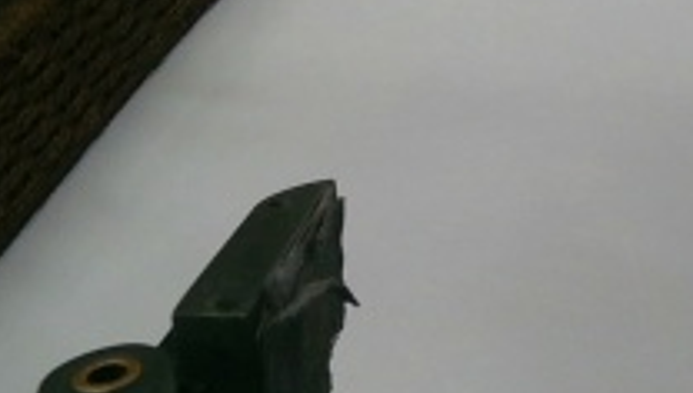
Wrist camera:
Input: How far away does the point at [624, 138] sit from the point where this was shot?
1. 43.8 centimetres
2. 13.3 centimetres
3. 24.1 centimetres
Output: 3. 24.1 centimetres
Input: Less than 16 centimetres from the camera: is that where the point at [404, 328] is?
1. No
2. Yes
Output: 1. No
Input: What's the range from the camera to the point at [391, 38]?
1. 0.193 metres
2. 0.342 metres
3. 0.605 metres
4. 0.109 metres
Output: 2. 0.342 metres
